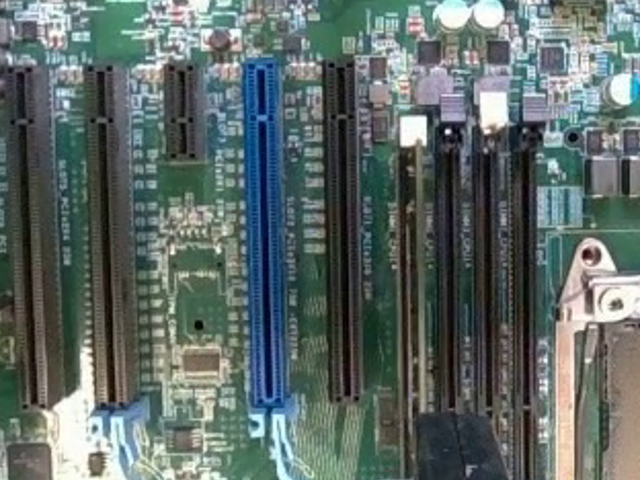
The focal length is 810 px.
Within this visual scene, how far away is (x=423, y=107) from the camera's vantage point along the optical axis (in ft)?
0.71

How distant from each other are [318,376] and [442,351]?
0.03 metres

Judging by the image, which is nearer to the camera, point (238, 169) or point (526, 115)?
point (526, 115)

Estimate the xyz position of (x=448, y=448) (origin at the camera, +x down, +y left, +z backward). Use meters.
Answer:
(0.036, -0.022, -0.140)

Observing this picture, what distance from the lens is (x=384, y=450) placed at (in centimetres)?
22.5

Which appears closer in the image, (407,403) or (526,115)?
(526,115)

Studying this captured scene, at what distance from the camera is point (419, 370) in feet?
0.72

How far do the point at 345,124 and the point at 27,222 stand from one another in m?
0.09

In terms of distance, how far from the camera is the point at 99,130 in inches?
8.40

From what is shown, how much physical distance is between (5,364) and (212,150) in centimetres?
8.1

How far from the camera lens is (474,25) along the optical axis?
0.21 meters

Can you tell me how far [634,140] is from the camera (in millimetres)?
214

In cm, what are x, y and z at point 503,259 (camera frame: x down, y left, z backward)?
(0.5, -5.0, -21.7)

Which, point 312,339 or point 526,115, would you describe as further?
point 312,339

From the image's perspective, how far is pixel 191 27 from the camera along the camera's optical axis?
0.717ft

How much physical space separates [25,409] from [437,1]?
0.15 meters

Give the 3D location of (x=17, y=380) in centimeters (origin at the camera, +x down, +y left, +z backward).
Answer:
(3.8, 8.1, -22.5)

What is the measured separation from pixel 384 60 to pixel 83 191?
0.291 ft

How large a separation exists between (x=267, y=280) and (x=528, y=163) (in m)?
0.08

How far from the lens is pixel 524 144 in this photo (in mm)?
207

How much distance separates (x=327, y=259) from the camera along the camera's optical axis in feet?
0.72
